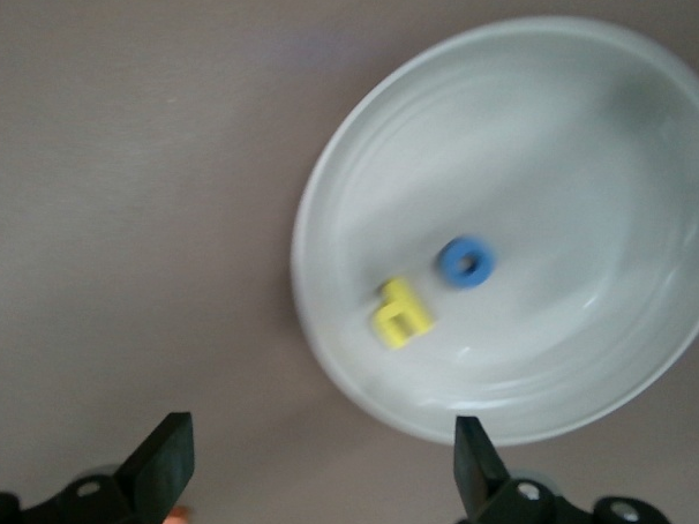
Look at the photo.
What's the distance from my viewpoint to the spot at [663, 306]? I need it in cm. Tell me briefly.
Approximately 21.8 cm.
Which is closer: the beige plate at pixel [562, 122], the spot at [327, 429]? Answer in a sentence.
I'd say the beige plate at pixel [562, 122].
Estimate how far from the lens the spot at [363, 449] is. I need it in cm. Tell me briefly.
26.6 cm, roughly.
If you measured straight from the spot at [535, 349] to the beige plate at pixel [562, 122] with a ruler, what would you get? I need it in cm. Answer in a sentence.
They're about 11.5 cm apart.
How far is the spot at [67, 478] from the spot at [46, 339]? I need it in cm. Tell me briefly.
Around 9.7 cm.
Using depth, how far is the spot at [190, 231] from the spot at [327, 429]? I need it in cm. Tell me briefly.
13.7 cm
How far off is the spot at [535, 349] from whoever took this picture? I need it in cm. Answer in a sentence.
It's 23.5 cm away.
